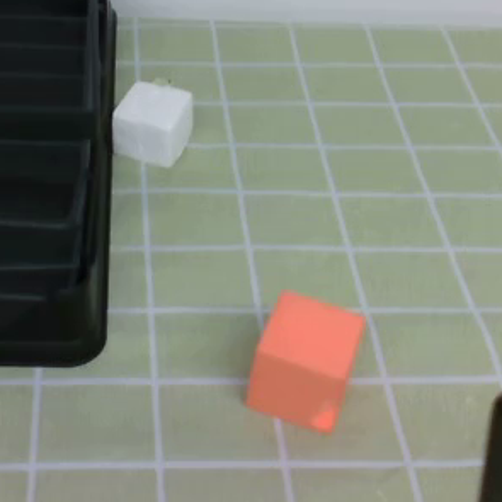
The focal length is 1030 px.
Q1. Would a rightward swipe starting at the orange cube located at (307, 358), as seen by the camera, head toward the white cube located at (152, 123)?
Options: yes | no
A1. no

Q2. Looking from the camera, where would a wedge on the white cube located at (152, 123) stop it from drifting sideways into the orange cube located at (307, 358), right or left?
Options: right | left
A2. right

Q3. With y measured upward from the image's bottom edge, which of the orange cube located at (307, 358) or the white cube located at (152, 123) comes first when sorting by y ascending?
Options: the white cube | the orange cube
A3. the orange cube

